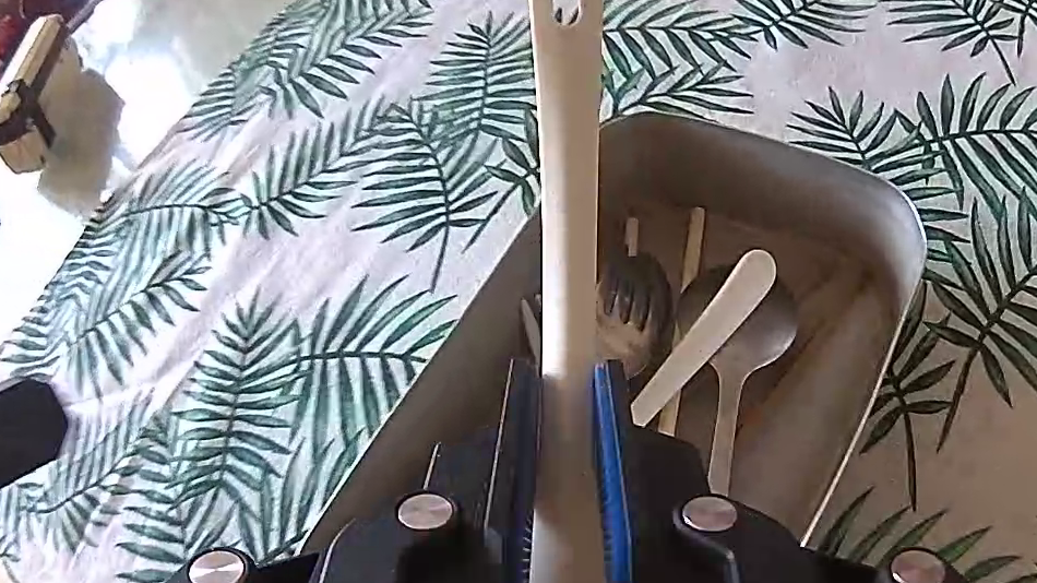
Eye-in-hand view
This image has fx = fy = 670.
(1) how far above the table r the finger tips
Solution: 10.3cm.
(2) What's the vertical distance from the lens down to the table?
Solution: 22.5cm.
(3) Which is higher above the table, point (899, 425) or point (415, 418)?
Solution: Point (415, 418).
